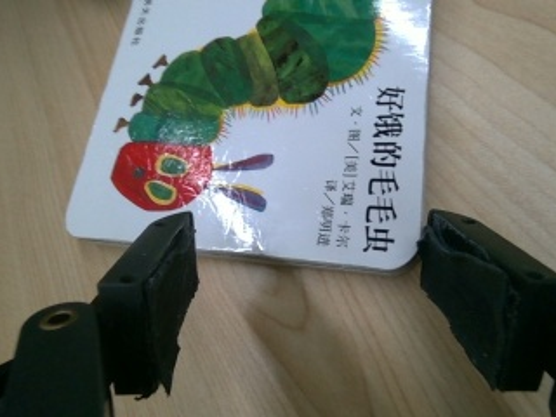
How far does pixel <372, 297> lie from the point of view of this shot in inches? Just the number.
4.3
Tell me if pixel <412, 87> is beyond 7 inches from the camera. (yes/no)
no
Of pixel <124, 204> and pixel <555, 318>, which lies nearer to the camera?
pixel <555, 318>
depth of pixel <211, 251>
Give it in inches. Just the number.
4.8
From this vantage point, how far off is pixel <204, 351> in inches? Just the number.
4.6
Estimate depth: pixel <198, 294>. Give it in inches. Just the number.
4.9
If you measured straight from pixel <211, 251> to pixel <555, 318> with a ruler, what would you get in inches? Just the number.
3.6
